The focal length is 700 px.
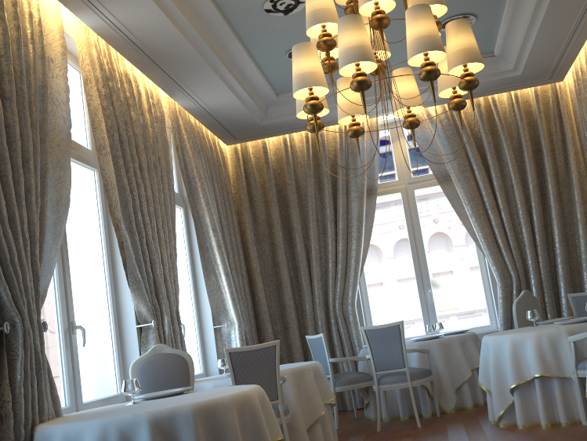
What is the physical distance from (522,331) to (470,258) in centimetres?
1013

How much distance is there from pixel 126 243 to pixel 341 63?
2.84m

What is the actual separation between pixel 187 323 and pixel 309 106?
493 centimetres

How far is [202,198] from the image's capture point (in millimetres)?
8682

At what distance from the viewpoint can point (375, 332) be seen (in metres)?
7.41

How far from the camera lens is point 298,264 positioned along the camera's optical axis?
32.7 ft

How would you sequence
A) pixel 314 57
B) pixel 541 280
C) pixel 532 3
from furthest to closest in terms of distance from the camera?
pixel 541 280
pixel 532 3
pixel 314 57

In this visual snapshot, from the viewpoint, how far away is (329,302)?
9.80 m

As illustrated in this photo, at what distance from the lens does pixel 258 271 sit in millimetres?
10062

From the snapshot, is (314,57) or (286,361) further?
(286,361)

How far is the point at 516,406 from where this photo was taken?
6.18 metres

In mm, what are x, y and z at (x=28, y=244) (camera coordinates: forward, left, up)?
(4680, 1741, -158)

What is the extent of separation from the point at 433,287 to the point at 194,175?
361 inches

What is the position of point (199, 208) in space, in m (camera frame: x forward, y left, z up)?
(8.77, 1.17, 0.15)

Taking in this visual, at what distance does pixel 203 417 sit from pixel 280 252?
6.03 m

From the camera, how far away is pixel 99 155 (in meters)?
6.39

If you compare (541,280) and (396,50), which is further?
(541,280)

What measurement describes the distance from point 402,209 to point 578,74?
25.8 feet

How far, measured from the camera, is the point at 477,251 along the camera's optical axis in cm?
998

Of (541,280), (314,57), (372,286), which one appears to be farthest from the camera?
(372,286)

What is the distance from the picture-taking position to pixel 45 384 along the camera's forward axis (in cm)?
457

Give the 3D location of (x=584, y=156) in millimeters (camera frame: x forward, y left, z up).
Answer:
(9649, -4121, 906)

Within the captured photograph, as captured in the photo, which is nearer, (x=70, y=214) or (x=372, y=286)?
(x=70, y=214)
